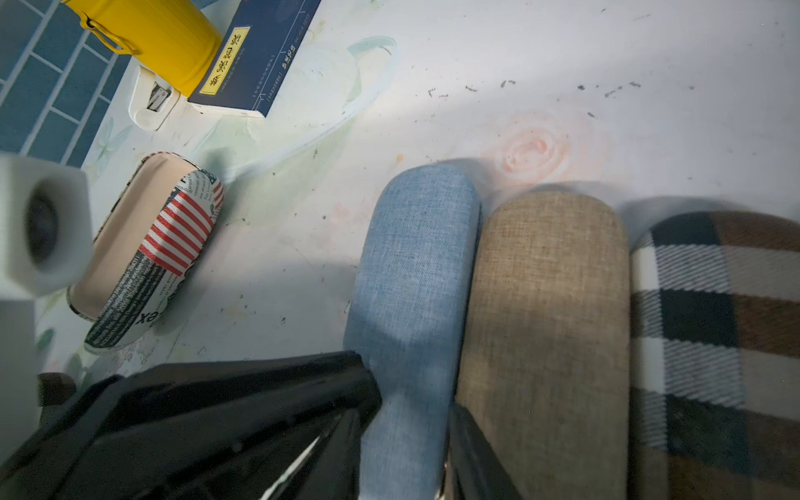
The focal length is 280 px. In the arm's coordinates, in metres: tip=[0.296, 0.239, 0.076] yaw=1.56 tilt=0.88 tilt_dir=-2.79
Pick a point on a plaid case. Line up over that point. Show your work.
Plaid case: at (714, 324)
Spot straight below the gripper: (451, 397)
Gap right in the image ~ 0.101 m
Gap up in the image ~ 0.029 m
Image right, in the arm's axes = (cos(yaw), sin(yaw)) = (cos(1.56), sin(1.56)) = (0.011, 1.000)
Image up, in the arm's axes = (-sin(yaw), cos(yaw)) = (-1.000, 0.011)
Move = gap right * image right + gap up * image up = 0.101 * (0.011, 1.000) + 0.029 * (-1.000, 0.011) = (-0.028, 0.101) m
New position = tip + move = (0.296, 0.239) + (-0.028, 0.101) = (0.268, 0.340) m
Length of the move = sqrt((-0.028)**2 + 0.101**2) = 0.105 m
Lined up to begin with (within 0.02 m)? 0.105 >= 0.02, so no
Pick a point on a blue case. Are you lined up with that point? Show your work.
Blue case: at (415, 280)
Spot straight below the gripper: (451, 397)
Gap right in the image ~ -0.005 m
Gap up in the image ~ 0.052 m
Image right, in the arm's axes = (cos(yaw), sin(yaw)) = (cos(1.56), sin(1.56)) = (0.011, 1.000)
Image up, in the arm's axes = (-sin(yaw), cos(yaw)) = (-1.000, 0.011)
Move = gap right * image right + gap up * image up = -0.005 * (0.011, 1.000) + 0.052 * (-1.000, 0.011) = (-0.052, -0.004) m
New position = tip + move = (0.296, 0.239) + (-0.052, -0.004) = (0.244, 0.235) m
Length of the move = sqrt((-0.052)**2 + (-0.004)**2) = 0.052 m
Lined up (within 0.02 m)? 0.052 >= 0.02, so no
